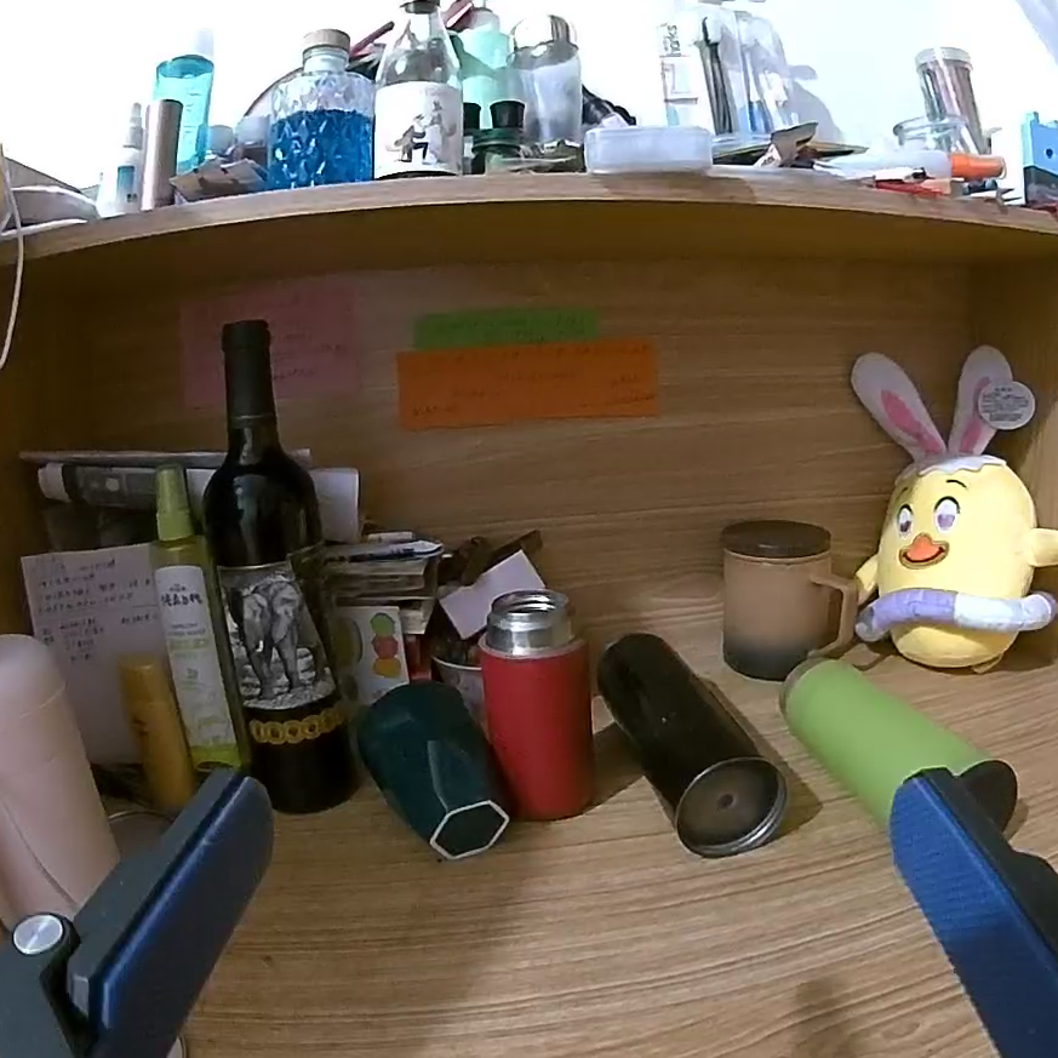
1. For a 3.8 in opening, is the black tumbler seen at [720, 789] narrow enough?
yes
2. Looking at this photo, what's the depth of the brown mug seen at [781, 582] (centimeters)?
55.5 cm
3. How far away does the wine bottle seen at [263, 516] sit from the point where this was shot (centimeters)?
38.2 cm
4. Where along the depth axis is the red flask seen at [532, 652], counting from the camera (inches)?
15.3 in
